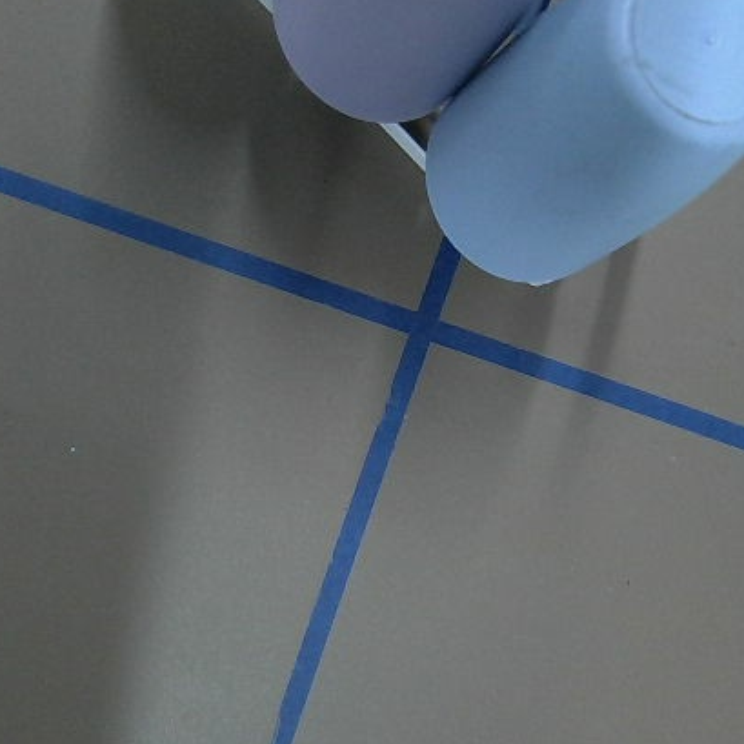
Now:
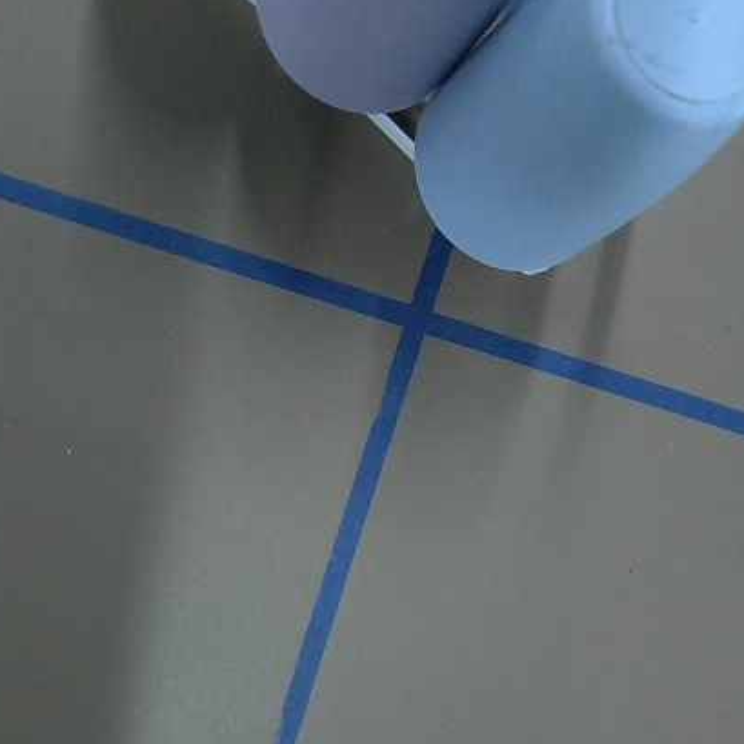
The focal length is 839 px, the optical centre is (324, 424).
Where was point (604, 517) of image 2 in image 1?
[604, 528]
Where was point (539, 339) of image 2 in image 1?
[544, 350]
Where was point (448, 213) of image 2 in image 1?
[458, 224]
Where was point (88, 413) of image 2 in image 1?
[93, 412]
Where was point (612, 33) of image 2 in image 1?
[627, 52]
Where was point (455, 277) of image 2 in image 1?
[462, 287]
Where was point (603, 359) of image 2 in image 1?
[607, 372]
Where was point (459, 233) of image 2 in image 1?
[468, 243]
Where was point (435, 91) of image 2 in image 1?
[448, 102]
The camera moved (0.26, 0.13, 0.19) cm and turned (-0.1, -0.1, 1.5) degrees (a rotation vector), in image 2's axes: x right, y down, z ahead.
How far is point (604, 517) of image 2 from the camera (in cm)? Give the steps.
Same point in image 1: (604, 528)
Lens distortion: small
Without the rotation = (604, 528) rotated by (0.1, 0.1, -1.5) degrees = (608, 519)
Shift in x = 608 - 604 = 4 px, too small to triangulate
Depth by eye: about 37.2 cm
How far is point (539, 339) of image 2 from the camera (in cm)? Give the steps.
Same point in image 1: (544, 350)
Lens distortion: small
Without the rotation = (544, 350) rotated by (0.1, 0.1, -1.5) degrees = (544, 343)
Shift in x = 544 - 539 = 5 px, too small to triangulate
Depth by eye: about 36.5 cm
